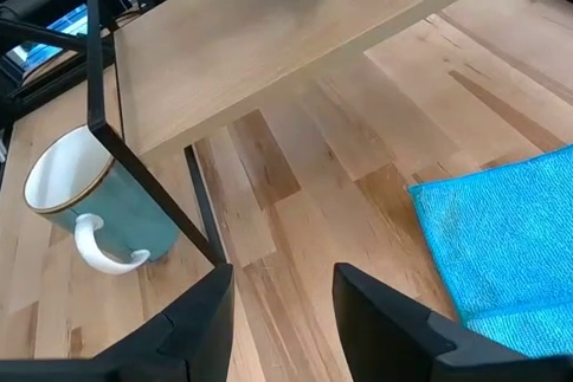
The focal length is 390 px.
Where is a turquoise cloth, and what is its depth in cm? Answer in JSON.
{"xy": [522, 220], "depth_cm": 26.9}
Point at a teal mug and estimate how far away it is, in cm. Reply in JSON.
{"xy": [83, 193], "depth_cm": 29.0}
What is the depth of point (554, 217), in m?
0.262
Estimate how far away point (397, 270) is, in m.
0.289
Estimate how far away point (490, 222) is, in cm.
27.5
